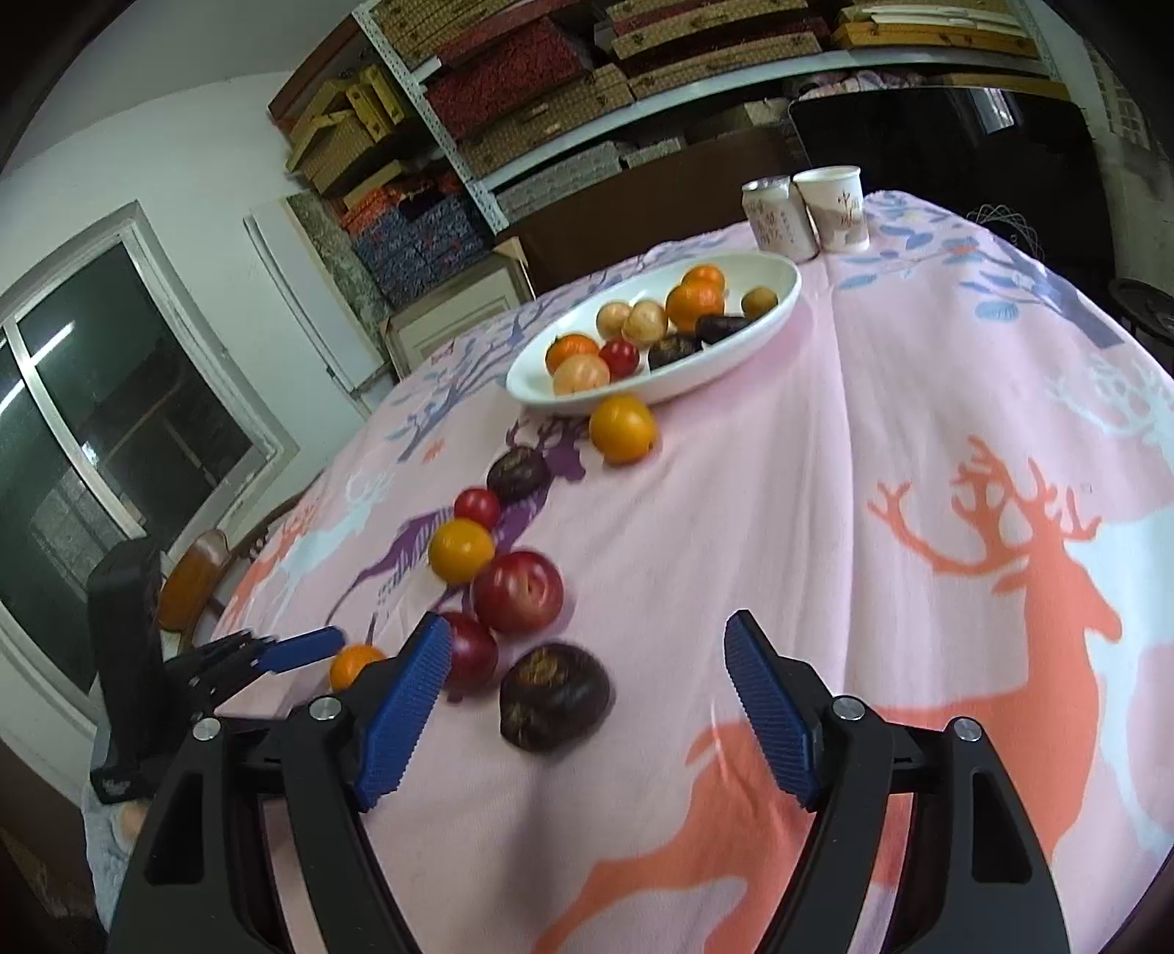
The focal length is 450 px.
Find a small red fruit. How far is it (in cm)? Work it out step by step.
Position in the image: (478, 505)
Edge pixels: (457, 497), (500, 514)
Apparent size = √((500 - 457)² + (514 - 497)²) = 46 px
Physical size ≈ 2.9 cm
Distance = focal length · physical size / apparent size = 450 · 2.9 / 46 = 28.4 cm
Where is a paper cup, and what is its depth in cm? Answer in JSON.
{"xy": [833, 194], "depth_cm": 30.5}
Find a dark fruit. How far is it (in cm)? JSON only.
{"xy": [556, 693], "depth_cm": 14.6}
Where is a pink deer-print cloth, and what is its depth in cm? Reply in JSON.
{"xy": [931, 485], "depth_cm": 14.9}
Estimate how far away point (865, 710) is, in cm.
6.8
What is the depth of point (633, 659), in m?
0.168
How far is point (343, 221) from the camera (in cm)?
131.7
